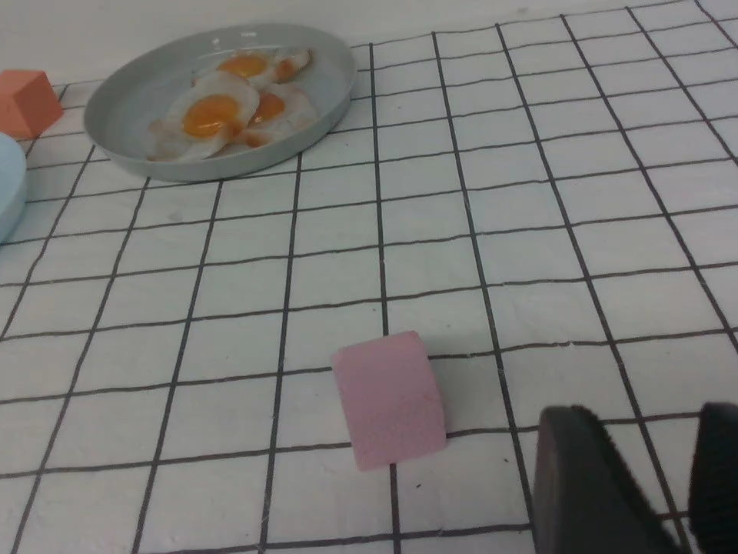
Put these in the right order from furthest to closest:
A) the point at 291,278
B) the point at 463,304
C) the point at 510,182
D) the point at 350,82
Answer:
the point at 350,82 > the point at 510,182 > the point at 291,278 > the point at 463,304

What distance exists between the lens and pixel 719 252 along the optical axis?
1.078 ft

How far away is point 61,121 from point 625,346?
42.7 cm

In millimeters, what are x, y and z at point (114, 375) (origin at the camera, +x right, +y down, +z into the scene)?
(-117, 45, 322)

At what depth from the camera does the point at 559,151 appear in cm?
40.6

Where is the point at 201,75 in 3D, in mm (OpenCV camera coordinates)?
(-125, -150, 521)

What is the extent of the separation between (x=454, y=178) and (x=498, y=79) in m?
0.115

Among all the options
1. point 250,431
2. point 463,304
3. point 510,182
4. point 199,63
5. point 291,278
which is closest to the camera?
point 250,431

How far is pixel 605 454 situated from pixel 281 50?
48.8 centimetres

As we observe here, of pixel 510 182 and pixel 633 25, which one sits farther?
pixel 633 25

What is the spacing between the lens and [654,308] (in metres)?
0.308

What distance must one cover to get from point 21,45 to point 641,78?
46.9cm

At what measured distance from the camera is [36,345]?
0.344 metres

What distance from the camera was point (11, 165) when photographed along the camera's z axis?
453 millimetres

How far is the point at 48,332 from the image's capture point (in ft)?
1.147

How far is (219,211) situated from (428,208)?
0.123 m

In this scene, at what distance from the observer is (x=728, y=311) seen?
0.302 meters

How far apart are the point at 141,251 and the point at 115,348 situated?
0.240ft

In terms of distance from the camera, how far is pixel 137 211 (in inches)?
16.48

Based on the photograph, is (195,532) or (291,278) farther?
(291,278)

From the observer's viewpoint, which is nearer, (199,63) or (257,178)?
(257,178)

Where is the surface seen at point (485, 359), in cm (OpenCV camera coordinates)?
(5.0, 3.6, 30.0)

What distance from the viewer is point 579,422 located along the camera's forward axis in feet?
0.335
